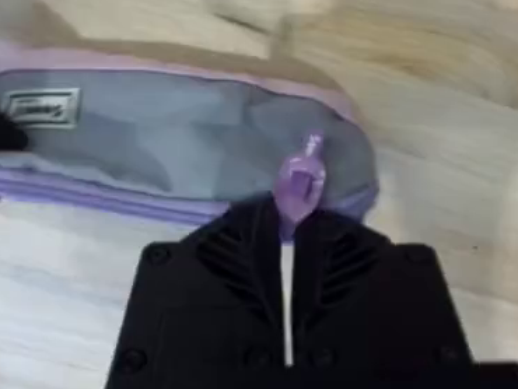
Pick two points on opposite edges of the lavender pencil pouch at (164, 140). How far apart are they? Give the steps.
Real span: about 17.2 cm
Edges: (11, 119), (374, 169)
Span in pixels = sqrt((374 - 11)^2 + (169 - 119)^2) = 366 px
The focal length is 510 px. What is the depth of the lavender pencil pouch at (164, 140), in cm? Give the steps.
Depth = focal length * real span / span in pixels = 510 * 17.2 / 366 = 24.0 cm
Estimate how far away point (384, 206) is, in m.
0.33
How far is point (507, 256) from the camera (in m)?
0.34
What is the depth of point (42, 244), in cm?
37.0
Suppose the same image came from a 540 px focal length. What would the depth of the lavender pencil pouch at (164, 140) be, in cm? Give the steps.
Depth = focal length * real span / span in pixels = 540 * 17.2 / 366 = 25.4 cm
